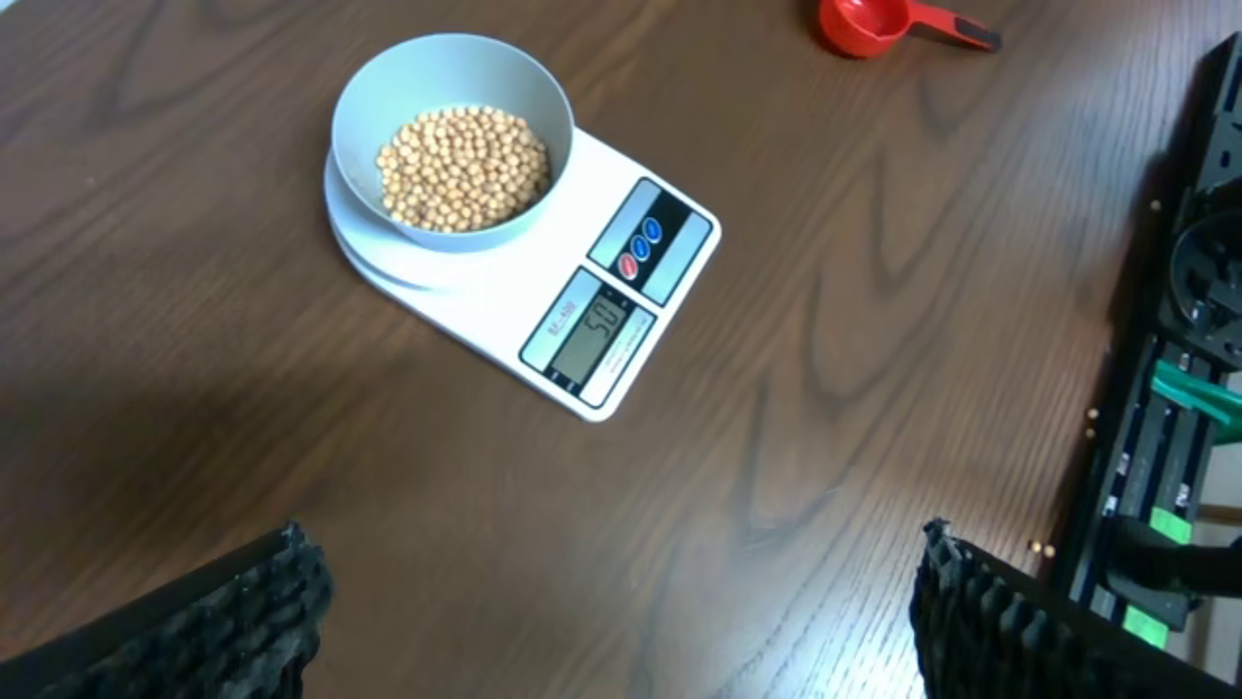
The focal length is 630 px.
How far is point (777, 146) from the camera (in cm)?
44.0
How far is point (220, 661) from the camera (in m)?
0.076
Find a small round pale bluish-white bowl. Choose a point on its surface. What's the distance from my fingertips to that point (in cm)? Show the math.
Where the fingertips would meet: at (620, 573), depth ≈ 9.5 cm
Small round pale bluish-white bowl: at (441, 70), depth ≈ 34.6 cm
Forward = object depth - fingertip depth = 34.6 - 9.5 = 25.1 cm
Right of the fingertips ≈ -10.1 cm
Down from the fingertips ≈ -18.8 cm
Distance = sqrt(forward^2 + right^2 + down^2) = sqrt(25.1^2 + (-10.1)^2 + (-18.8)^2) = 32.9 cm
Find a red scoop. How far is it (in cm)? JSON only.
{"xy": [874, 35], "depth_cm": 44.4}
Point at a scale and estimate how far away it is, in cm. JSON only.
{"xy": [557, 301], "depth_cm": 36.2}
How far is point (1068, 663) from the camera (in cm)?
6.7
